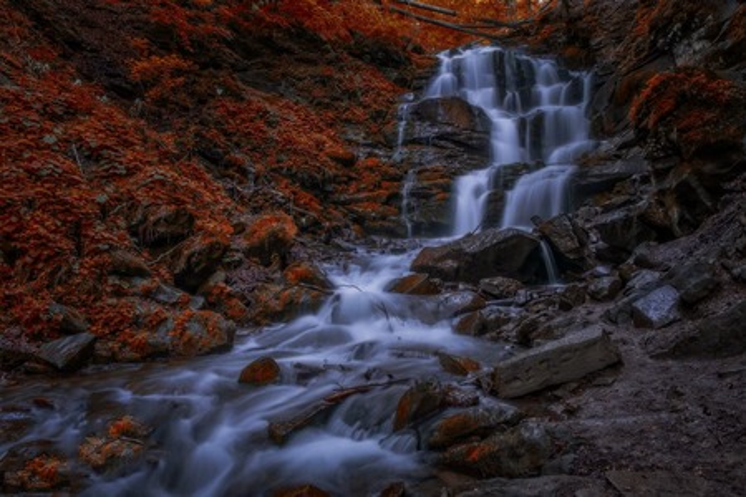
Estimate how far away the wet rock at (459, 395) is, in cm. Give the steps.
Edge pixels: (443, 395), (479, 397)
Real size ≈ 30.5 cm
Size in pixels = √((479 - 443)² + (397 - 395)²) = 36 px
Focal length ≈ 480 px
Distance from the camera = focal length · real size / size in pixels = 480 · 30.5 / 36 = 406.7 cm
